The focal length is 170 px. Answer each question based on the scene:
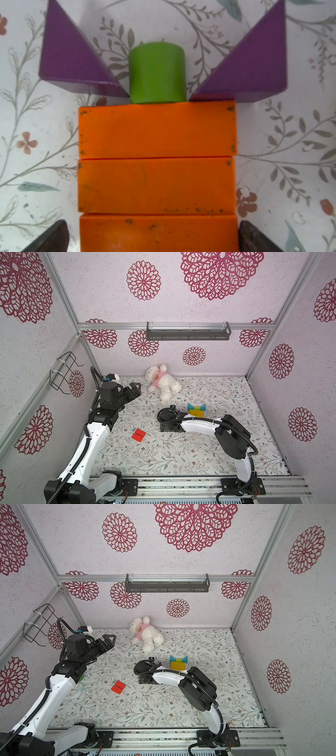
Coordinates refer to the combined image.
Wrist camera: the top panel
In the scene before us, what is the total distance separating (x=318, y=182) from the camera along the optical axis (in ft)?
0.36

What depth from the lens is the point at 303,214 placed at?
11.0cm

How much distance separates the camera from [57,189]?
109mm

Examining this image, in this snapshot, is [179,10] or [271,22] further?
[179,10]

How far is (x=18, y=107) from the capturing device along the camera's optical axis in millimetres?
112

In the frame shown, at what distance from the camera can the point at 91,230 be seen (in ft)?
0.31

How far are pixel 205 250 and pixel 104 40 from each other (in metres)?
0.13

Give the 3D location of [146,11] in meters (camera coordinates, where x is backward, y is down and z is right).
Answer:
(-0.115, -0.069, -0.015)

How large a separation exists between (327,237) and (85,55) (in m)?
0.17

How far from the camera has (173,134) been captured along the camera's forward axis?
0.319ft

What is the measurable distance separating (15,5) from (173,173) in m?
0.15

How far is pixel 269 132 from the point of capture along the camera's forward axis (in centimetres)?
11.2

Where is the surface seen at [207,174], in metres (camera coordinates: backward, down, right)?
(-0.097, 0.025, 0.021)

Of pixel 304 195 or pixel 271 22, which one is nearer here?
pixel 271 22

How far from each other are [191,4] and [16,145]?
146mm

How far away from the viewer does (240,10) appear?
0.378 feet
